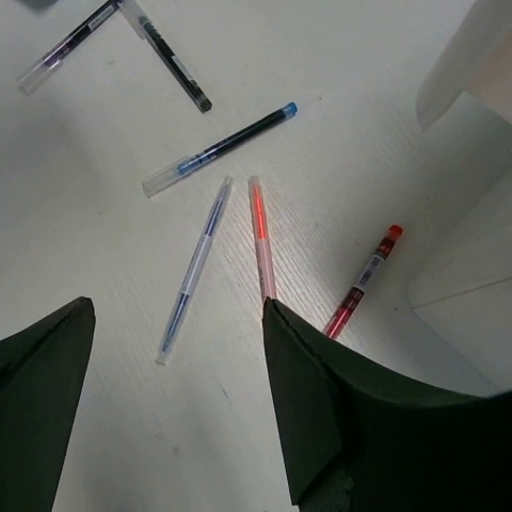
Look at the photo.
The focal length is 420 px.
Carrying the red pen at [340, 317] to the blue pen at [218, 210] means a horizontal move to the left in the frame.
Toward the blue pen at [218, 210], the red pen at [340, 317] must move in the image in this vertical direction: up.
